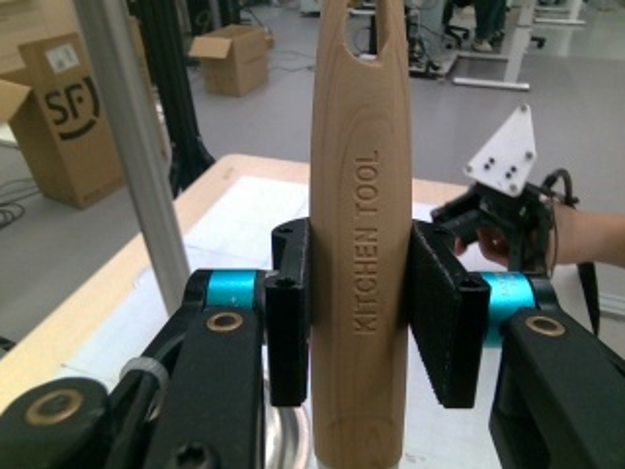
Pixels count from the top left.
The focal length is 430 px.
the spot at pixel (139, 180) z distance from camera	0.211 m.
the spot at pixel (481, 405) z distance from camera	0.372 m.
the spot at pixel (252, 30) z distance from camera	2.883 m.
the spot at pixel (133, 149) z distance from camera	0.202 m.
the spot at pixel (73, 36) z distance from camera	1.539 m.
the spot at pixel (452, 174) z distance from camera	1.902 m.
